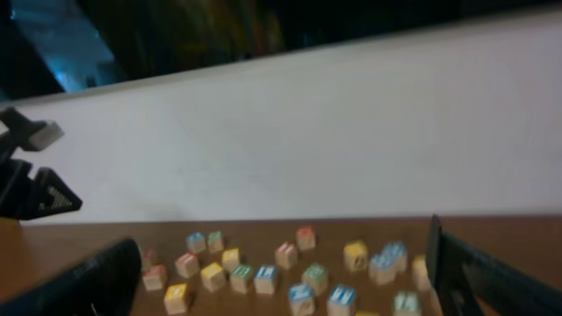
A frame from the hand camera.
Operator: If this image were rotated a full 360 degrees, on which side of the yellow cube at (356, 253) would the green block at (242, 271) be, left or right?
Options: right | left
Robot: left
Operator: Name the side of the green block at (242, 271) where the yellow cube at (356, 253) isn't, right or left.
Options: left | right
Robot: left
